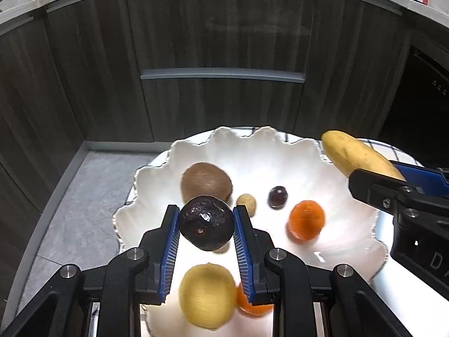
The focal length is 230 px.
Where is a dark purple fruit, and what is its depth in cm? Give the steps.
Location: (205, 220)
Edge pixels: (185, 204), (229, 240)
Span in the image = sqrt((229 - 185)**2 + (240 - 204)**2) = 57 px
Actual span ~ 2.9 cm
Depth = focal length * actual span / span in the image = 230 * 2.9 / 57 = 11.7 cm
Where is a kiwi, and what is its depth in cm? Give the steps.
Location: (201, 179)
Edge pixels: (180, 182), (231, 181)
Span in the image = sqrt((231 - 180)**2 + (182 - 181)**2) = 51 px
Actual span ~ 6.0 cm
Depth = focal length * actual span / span in the image = 230 * 6.0 / 51 = 27.1 cm
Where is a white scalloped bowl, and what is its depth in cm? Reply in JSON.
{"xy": [259, 162], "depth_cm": 31.4}
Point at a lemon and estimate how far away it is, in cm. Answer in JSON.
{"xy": [207, 287], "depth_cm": 16.6}
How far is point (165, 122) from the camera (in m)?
0.92
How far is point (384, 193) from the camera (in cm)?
8.8
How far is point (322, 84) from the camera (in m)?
0.72
